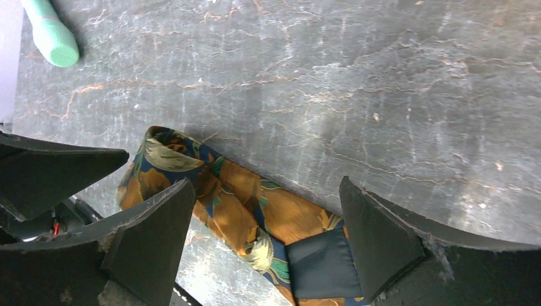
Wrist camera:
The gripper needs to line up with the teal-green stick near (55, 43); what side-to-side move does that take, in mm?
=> left 271 mm
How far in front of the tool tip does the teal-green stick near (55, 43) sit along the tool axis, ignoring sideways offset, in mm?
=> approximately 248 mm
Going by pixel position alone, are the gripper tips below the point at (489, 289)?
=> no
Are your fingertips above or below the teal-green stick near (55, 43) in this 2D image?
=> below
